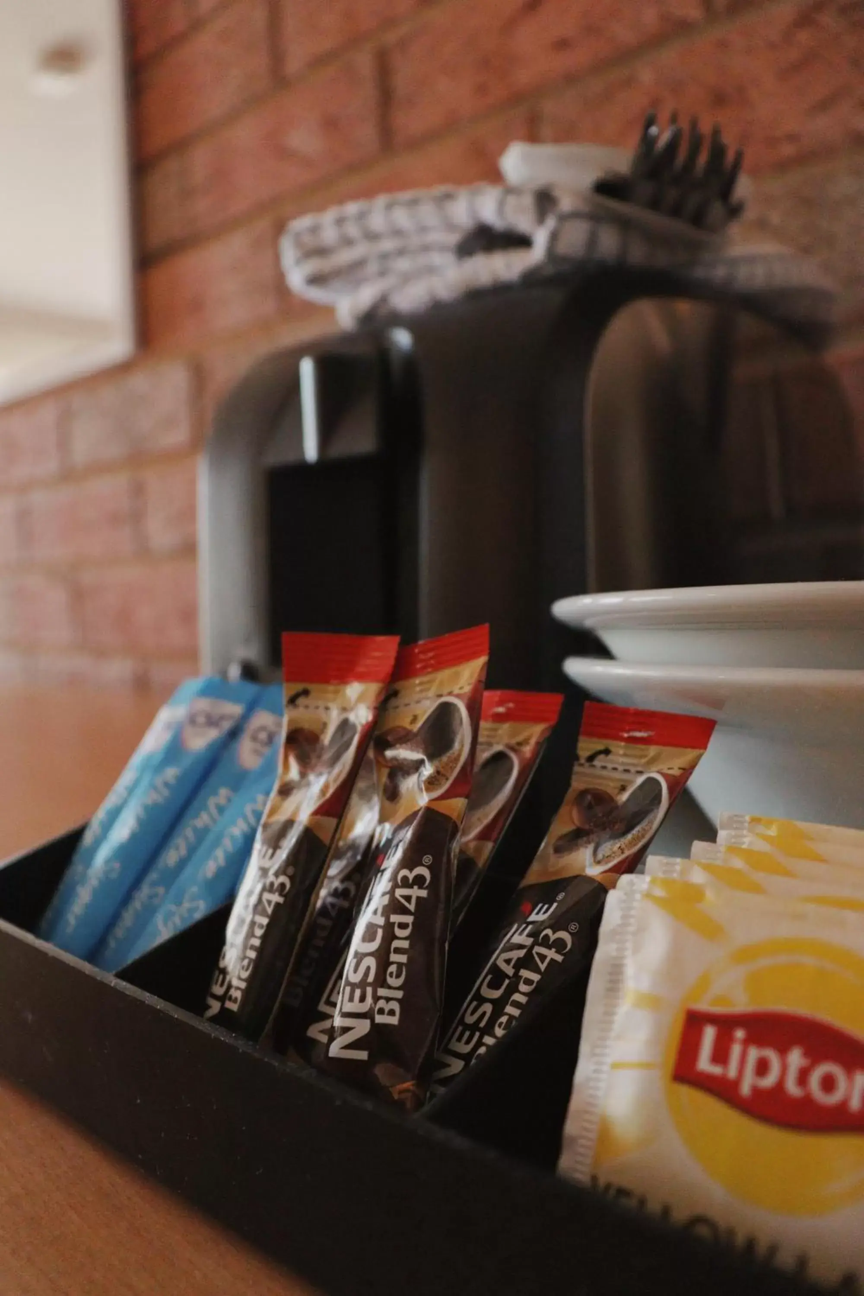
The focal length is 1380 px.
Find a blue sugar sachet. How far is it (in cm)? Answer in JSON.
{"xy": [196, 824], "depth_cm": 31.4}
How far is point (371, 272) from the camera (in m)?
0.420
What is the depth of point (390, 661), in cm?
28.1
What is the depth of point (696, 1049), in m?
0.214
